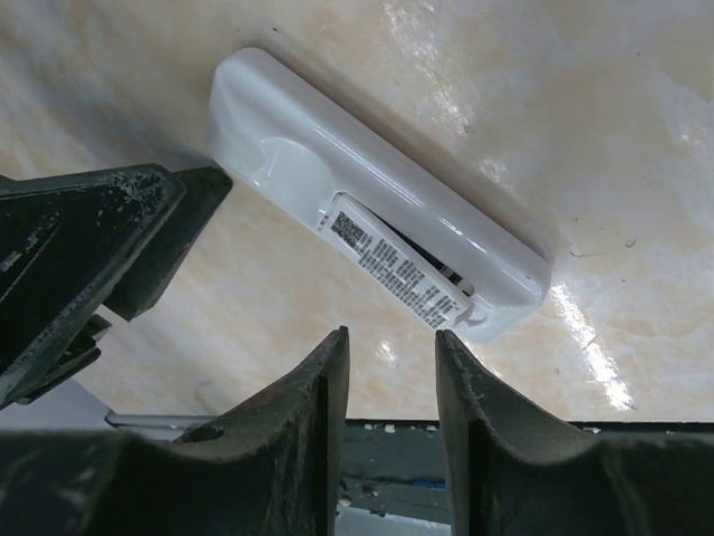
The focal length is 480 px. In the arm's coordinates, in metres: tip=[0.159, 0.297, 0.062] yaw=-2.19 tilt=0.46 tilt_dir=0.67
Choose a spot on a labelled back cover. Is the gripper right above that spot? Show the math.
Labelled back cover: pixel (395, 268)
Where the gripper would land: (422, 291)
Offset right in the image ≈ -0.010 m
Offset up in the image ≈ 0.005 m
Image right, in the arm's axes = (cos(yaw), sin(yaw)) = (cos(-2.19), sin(-2.19)) = (-0.580, -0.814)
Image up, in the arm's axes = (-sin(yaw), cos(yaw)) = (0.814, -0.580)
Move = offset right * image right + offset up * image up = -0.010 * (-0.580, -0.814) + 0.005 * (0.814, -0.580) = (0.010, 0.005) m
New position = tip + move = (0.159, 0.297) + (0.010, 0.005) = (0.169, 0.302) m
Length of the move = sqrt(0.010^2 + 0.005^2) = 0.011 m
Lined up (within 0.02 m)? 0.011 < 0.02, so yes
